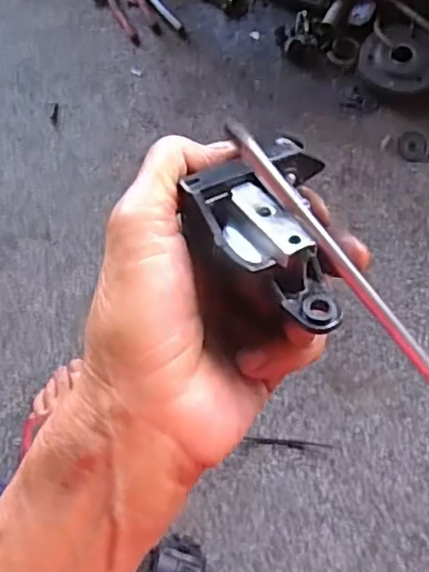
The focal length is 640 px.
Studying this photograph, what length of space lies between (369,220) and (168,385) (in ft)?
1.98

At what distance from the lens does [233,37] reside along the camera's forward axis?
0.86 m

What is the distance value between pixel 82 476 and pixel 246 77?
0.72 meters

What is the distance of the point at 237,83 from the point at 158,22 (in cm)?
15.3

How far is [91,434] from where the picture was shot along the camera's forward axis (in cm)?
21.0

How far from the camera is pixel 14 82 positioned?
2.846 ft

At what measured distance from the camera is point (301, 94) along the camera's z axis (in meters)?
0.83

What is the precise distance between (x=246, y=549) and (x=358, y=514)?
4.60 inches

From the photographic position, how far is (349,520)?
26.99 inches

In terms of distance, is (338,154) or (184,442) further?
(338,154)

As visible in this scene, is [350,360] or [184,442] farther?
[350,360]

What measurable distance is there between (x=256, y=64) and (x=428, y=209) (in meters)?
0.30

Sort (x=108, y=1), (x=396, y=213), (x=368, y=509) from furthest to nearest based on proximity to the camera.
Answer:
1. (x=108, y=1)
2. (x=396, y=213)
3. (x=368, y=509)

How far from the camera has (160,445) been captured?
8.46 inches

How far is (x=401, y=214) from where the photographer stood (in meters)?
0.77

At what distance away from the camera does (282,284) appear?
0.714 feet

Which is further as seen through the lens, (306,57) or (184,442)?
(306,57)

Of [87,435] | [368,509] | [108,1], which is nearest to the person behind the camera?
[87,435]

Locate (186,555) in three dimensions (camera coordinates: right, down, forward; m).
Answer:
(-0.027, 0.245, 0.635)

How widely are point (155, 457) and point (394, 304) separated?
0.58 metres

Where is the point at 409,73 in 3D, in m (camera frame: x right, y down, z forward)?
(0.250, -0.273, 0.800)

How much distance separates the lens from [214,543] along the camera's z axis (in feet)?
2.25

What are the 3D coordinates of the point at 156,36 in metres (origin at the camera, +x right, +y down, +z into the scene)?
(-0.082, -0.352, 0.866)
